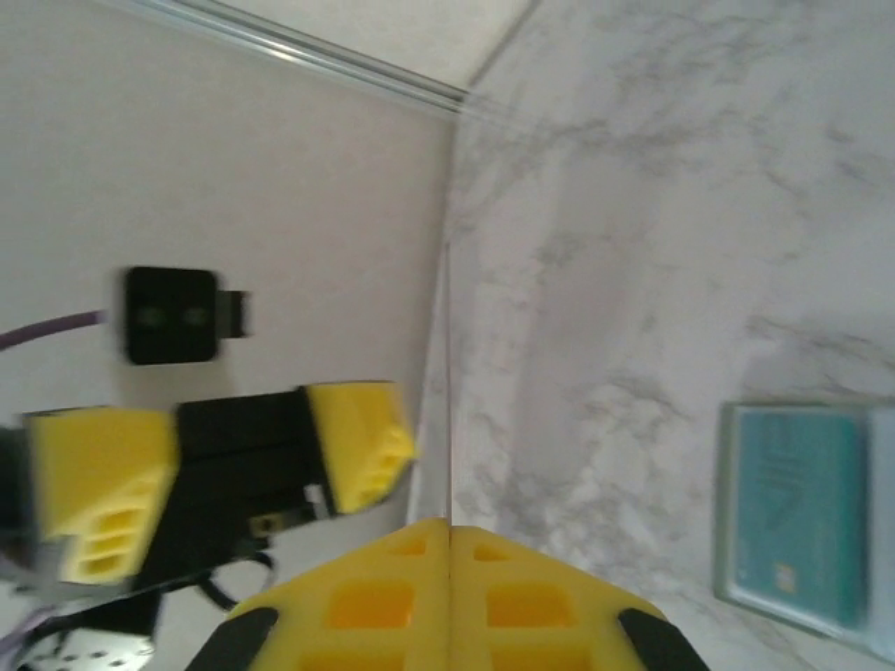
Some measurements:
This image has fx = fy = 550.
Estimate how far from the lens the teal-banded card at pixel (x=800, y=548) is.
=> 0.244 m
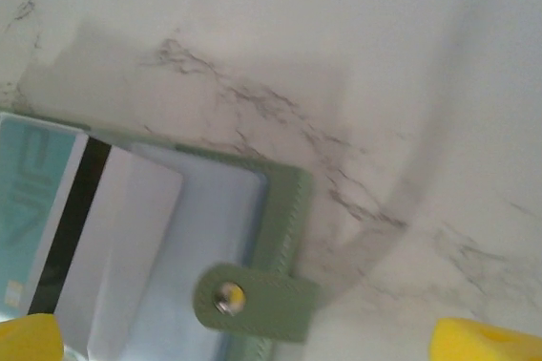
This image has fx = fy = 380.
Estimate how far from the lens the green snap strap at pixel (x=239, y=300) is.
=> 0.121 m
